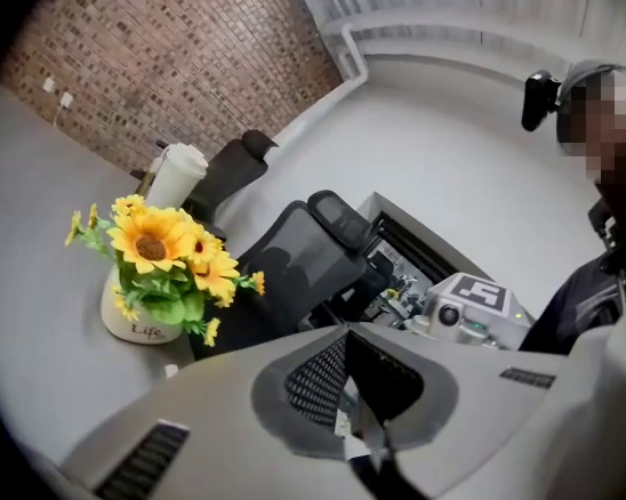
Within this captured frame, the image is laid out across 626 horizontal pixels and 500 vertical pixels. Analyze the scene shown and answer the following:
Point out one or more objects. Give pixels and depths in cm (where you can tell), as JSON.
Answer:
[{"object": "wall", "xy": [174, 55]}, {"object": "white pot", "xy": [135, 321]}, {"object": "chairs", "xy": [298, 257], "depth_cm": 79.1}]

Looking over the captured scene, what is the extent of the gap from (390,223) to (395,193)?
228 mm

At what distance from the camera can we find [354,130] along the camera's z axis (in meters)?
1.239

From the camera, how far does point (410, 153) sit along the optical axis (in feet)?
3.052

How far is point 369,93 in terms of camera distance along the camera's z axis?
1.338 m

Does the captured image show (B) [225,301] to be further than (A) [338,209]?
No

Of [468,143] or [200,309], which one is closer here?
[200,309]

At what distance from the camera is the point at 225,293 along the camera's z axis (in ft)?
0.631

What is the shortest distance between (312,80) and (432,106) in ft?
3.994

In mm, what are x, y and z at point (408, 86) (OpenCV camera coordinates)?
(861, -1625, 1084)

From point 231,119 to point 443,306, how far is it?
1900 millimetres

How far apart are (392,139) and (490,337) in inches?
53.79

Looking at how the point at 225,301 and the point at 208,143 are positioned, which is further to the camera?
the point at 208,143

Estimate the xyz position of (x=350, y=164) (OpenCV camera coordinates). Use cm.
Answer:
(25.7, -62.6, 114.5)

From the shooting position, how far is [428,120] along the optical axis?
91.4cm

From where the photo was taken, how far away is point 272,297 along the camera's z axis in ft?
2.553

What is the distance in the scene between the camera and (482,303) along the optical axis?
0.325 feet

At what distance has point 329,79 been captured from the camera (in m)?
1.355
